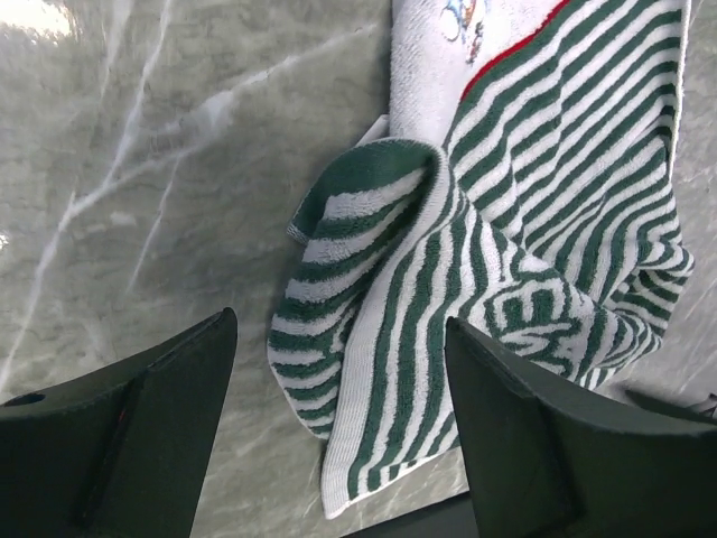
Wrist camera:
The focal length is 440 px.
1. How much approach distance remains between the fingertips and the striped towel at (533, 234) (mm)? Roughly is fine.
124 mm.
2. Is the striped towel leftward or rightward of the gripper?
Right.
